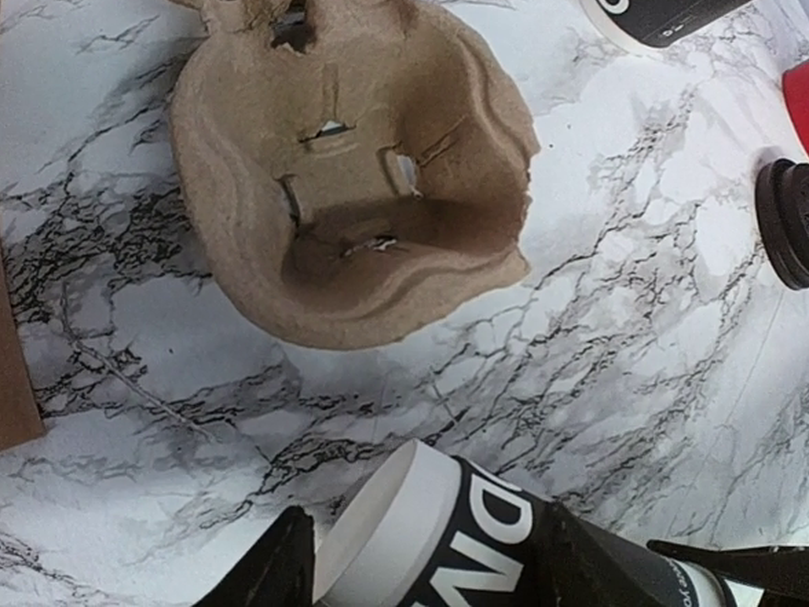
If the image were flipped top-to-bottom, would the brown pulp cup carrier at (344, 167) lie to the right or left of the loose black lid at (801, 222)? left
In which direction, right or left, would the loose black lid at (801, 222) travel across the frame if it were taken away from the middle? right
